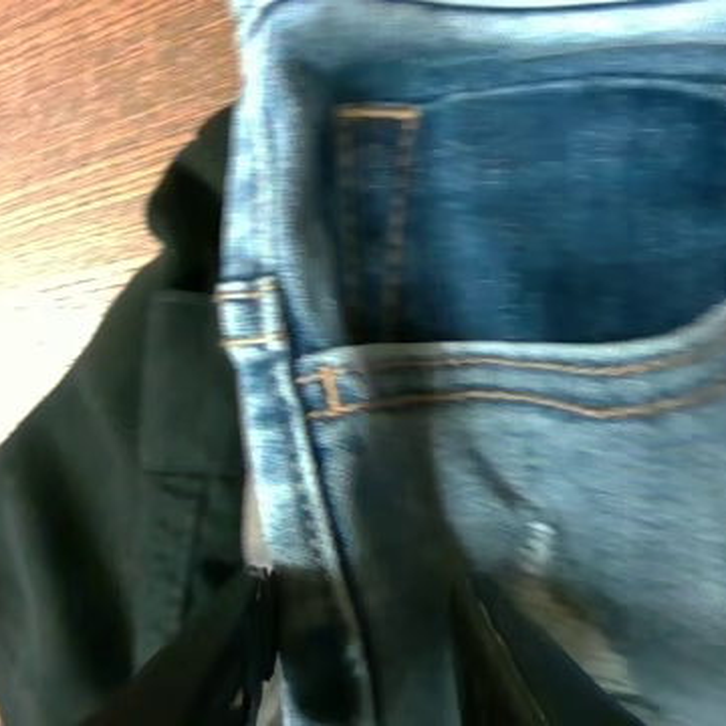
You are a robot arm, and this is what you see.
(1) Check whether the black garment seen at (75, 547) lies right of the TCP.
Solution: no
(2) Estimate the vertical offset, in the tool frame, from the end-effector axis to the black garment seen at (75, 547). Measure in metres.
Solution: It's 0.032 metres down in the gripper's frame.
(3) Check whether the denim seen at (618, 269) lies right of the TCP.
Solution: yes
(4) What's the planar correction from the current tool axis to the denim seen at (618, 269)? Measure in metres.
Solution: Go 0.038 metres right and 0.043 metres up.
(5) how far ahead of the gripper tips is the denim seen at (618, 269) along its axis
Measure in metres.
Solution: About 0.023 metres, forward only.
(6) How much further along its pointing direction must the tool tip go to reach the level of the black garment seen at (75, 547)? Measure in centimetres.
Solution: Roughly 4.9 centimetres.
